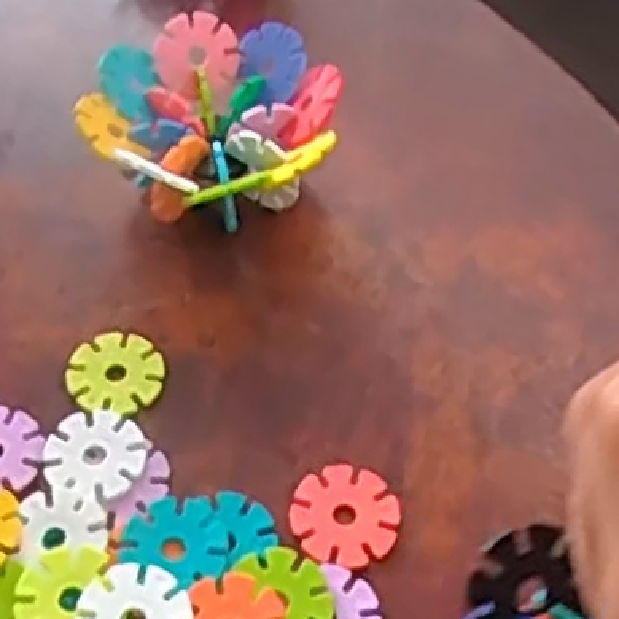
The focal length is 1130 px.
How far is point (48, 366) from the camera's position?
1.211ft

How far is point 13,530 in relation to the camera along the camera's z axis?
0.329 m

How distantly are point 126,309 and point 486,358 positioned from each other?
0.400 ft

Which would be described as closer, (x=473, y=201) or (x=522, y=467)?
(x=522, y=467)

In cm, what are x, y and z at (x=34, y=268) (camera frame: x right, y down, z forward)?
(-9.8, -1.5, 39.7)

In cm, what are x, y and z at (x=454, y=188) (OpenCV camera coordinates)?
(5.4, -4.5, 42.3)

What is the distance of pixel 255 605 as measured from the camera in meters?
0.318

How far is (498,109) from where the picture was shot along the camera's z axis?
1.470ft

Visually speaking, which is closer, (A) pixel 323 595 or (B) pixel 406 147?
(A) pixel 323 595

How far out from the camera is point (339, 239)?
0.408 metres

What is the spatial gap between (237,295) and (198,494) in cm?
7.6

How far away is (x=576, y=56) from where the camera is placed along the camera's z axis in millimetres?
1150

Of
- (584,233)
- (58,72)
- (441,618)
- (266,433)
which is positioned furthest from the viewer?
(58,72)

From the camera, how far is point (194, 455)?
0.354m

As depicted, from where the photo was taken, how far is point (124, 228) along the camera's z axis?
1.348 ft

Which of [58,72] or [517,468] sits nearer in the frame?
[517,468]

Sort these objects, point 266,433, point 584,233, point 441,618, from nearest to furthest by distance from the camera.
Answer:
point 441,618 < point 266,433 < point 584,233

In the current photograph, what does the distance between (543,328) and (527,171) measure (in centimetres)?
7.3

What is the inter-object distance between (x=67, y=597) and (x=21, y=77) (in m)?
0.236

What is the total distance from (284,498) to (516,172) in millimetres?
162

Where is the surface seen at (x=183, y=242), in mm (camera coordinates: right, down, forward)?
(-45, -24, 405)

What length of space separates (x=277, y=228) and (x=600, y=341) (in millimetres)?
119

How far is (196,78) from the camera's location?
0.411 meters
